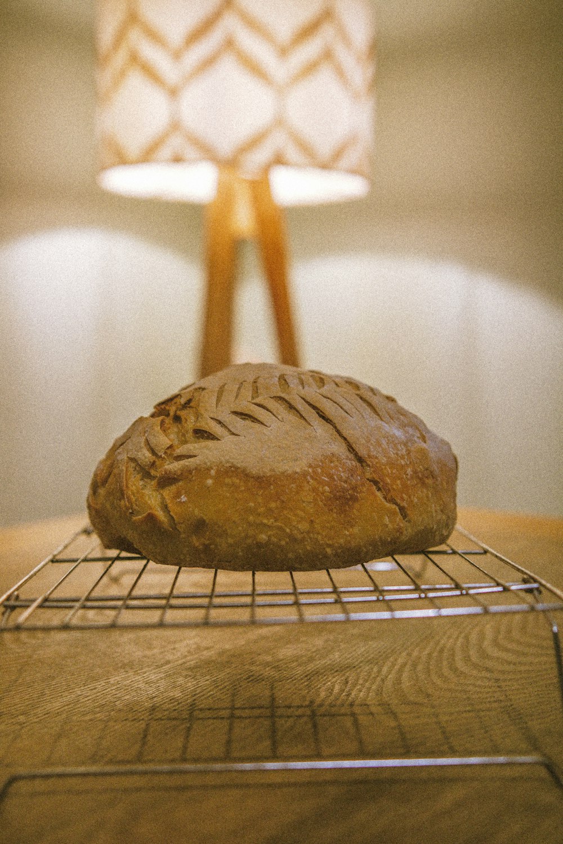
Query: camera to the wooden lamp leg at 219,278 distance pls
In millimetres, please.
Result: 1191 millimetres
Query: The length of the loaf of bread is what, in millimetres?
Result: 249 millimetres
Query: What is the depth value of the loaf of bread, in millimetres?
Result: 783 millimetres
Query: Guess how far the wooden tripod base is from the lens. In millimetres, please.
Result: 1184 millimetres
